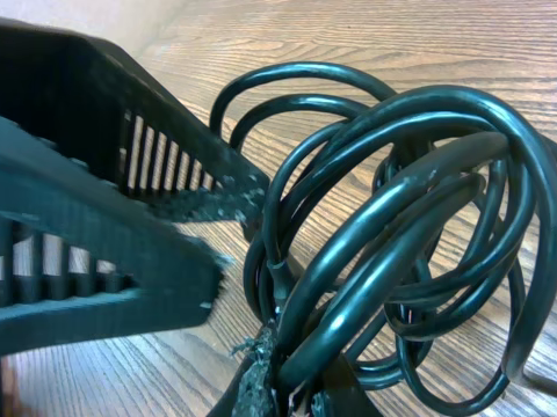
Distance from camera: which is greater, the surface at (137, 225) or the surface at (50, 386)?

The surface at (50, 386).

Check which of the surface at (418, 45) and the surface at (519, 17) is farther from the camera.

The surface at (418, 45).

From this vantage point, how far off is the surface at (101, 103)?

About 13 cm.

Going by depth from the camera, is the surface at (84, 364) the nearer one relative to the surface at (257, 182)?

No.

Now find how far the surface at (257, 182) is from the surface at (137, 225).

About 6 cm.

